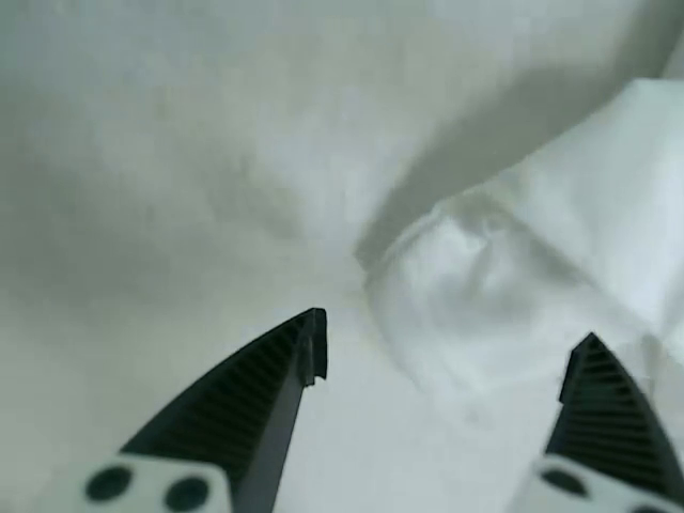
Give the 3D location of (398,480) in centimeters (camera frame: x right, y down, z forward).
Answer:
(1.8, 8.8, 19.0)

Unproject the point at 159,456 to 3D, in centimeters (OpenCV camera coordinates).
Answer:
(-3.3, 3.4, 8.1)

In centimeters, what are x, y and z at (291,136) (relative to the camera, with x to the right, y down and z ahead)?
(-1.5, -2.9, 11.5)

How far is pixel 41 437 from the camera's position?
189 mm

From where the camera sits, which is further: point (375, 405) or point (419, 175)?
point (375, 405)

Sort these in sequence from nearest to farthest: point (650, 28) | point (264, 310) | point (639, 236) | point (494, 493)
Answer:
1. point (650, 28)
2. point (639, 236)
3. point (264, 310)
4. point (494, 493)

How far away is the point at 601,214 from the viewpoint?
0.402 ft

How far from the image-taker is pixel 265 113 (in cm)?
11.2

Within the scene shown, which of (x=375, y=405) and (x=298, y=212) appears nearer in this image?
(x=298, y=212)

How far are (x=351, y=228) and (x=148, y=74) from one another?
0.196 feet

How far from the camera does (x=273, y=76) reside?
10.8 cm

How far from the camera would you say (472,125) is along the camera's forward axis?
0.11m

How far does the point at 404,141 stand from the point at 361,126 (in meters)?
0.01

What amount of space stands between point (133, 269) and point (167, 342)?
29 millimetres

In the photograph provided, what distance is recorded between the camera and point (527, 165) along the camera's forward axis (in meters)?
0.12

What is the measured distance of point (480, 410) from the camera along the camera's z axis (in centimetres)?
16.5

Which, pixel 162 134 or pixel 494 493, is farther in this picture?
pixel 494 493

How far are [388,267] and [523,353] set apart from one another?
0.165ft

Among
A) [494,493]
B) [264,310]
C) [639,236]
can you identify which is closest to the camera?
[639,236]

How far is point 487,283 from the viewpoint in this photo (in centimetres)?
13.6

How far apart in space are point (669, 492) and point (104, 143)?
134 mm

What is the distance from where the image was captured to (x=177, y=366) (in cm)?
16.1
